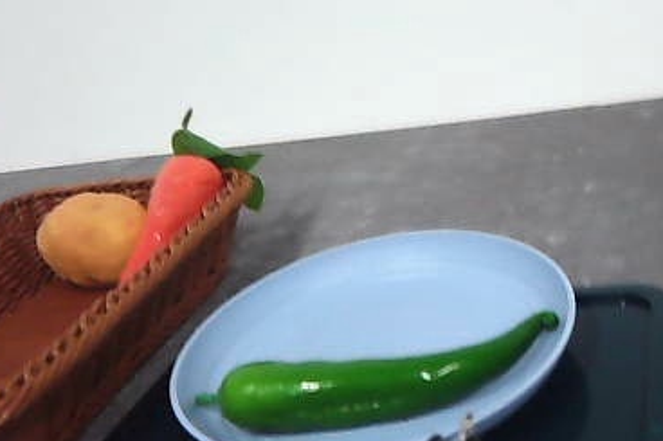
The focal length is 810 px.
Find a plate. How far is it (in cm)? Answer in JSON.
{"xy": [420, 292], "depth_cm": 46.2}
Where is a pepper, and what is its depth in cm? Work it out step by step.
Pixel: (319, 393)
Edges: (220, 409), (522, 356)
Size in the image = sqrt((522 - 220)^2 + (409 - 356)^2) = 307 px
Physical size: about 13.8 cm
Distance from the camera = focal length * physical size / size in the image = 810 * 13.8 / 307 = 36.4 cm
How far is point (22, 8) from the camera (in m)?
0.780
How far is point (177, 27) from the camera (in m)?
0.762
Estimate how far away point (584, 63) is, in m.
0.707
